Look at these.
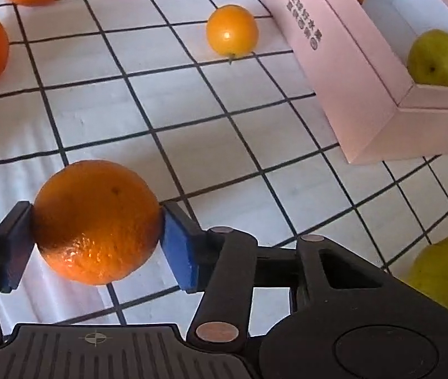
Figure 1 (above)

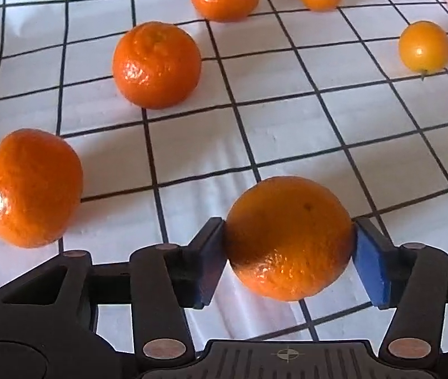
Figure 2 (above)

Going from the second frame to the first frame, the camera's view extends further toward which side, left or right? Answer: Right
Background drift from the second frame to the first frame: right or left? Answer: Left
